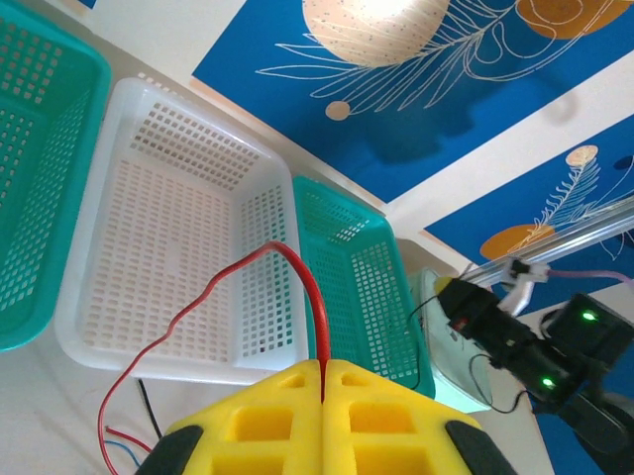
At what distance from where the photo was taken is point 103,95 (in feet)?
1.393

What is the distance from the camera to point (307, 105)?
1.841ft

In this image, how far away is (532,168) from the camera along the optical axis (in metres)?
0.693

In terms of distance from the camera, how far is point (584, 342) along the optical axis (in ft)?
1.291

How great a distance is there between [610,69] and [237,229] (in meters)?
0.582

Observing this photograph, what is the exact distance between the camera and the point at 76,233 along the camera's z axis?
0.339m

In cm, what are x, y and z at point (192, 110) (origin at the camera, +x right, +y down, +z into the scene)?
(-16.6, -16.8, 51.5)

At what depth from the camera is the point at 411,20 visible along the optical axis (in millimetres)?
470

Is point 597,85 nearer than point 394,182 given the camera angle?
Yes

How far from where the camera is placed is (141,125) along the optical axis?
0.505 metres

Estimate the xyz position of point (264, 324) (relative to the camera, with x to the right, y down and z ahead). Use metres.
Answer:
(-0.068, 0.112, 0.502)

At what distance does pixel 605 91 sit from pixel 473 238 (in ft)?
1.251

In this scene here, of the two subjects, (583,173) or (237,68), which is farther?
(583,173)

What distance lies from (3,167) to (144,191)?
150mm

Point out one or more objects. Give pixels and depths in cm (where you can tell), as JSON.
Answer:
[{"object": "red cable", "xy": [302, 272]}, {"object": "white basket", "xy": [149, 94], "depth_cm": 47.7}]

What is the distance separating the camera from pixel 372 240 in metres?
0.770

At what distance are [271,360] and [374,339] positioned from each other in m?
0.279

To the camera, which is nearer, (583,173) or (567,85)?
(567,85)
